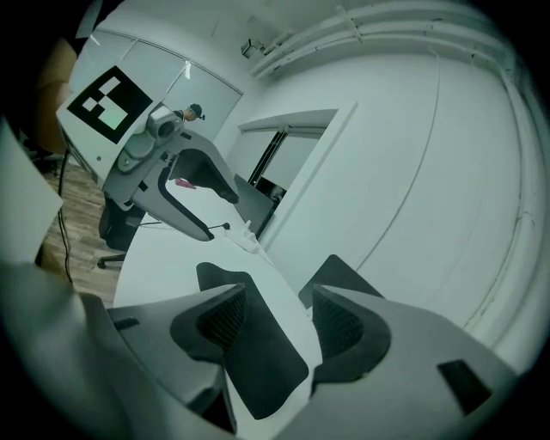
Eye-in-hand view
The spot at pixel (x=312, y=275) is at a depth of 23 inches.
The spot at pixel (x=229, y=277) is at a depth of 16 inches.
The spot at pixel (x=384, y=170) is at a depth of 18 inches.
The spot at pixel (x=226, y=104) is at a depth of 69 inches.
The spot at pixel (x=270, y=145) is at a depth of 54 inches.
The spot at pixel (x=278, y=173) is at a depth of 47 inches.
